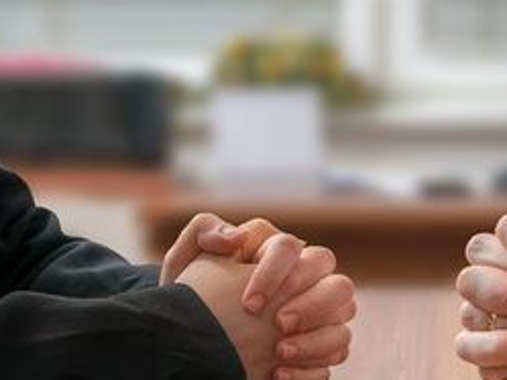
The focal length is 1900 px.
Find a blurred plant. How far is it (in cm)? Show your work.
Position in the image: (292, 68)
Opposite edges: (222, 53), (373, 92)
Size in the image = sqrt((373 - 222)^2 + (92 - 53)^2) = 156 px
True size ≈ 22.4 cm
Distance = focal length * true size / size in the image = 1900 * 22.4 / 156 = 272.8 cm
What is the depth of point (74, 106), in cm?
256.4
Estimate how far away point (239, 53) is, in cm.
272.5
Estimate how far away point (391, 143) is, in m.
2.846
